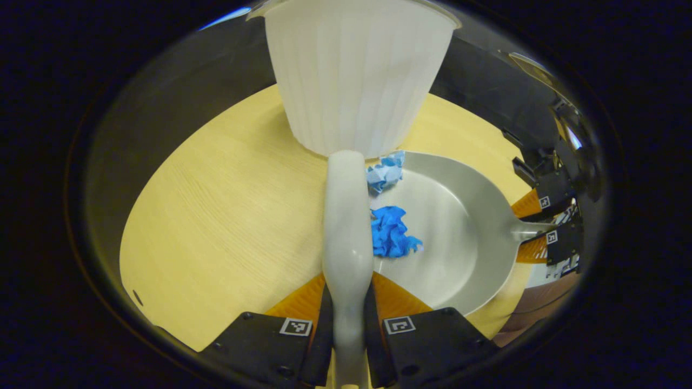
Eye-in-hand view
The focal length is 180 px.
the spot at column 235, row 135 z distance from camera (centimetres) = 26.6
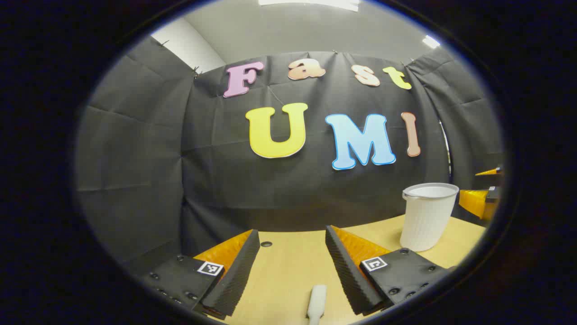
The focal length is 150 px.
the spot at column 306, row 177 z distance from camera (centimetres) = 68.4
